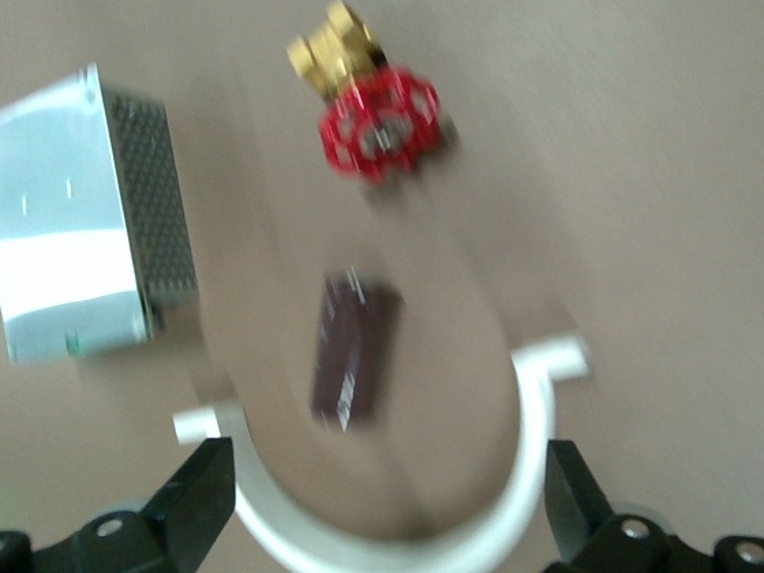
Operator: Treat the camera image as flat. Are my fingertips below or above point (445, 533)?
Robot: In the camera image, the fingertips are above point (445, 533).
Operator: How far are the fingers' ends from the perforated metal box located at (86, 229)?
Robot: About 19.5 cm straight-line.
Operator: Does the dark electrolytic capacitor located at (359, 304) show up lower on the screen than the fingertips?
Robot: No.
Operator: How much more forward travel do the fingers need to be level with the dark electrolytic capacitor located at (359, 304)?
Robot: I'd say 6.7 cm.
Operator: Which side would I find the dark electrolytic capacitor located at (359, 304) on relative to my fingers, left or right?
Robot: For the dark electrolytic capacitor located at (359, 304), it's left.
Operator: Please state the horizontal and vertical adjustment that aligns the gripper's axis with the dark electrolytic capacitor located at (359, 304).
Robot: The in-plane displacement from the gripper axis to the dark electrolytic capacitor located at (359, 304) amounts to 1.7 cm left and 4.1 cm up.
